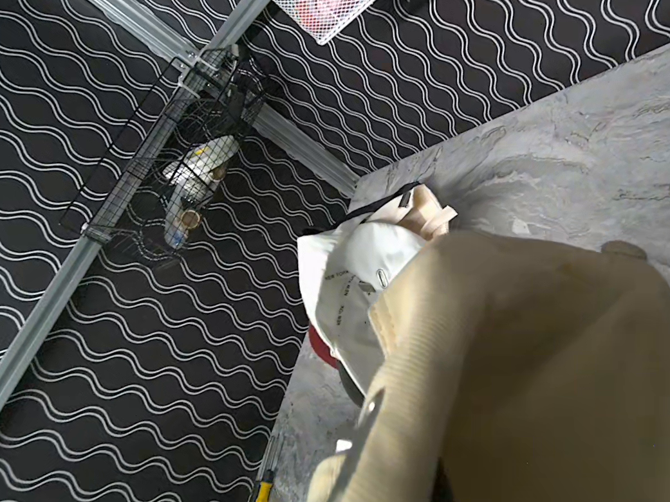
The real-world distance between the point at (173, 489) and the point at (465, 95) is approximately 78.7 cm.
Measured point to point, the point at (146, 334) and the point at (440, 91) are 63.7 cm apart.
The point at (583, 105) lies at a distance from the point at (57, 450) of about 88.9 cm.
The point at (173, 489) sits 79.5 cm from the camera.
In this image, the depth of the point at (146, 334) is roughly 80.8 cm.
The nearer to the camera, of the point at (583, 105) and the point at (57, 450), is the point at (583, 105).
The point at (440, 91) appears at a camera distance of 73.2 cm.
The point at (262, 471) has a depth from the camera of 79.2 cm.
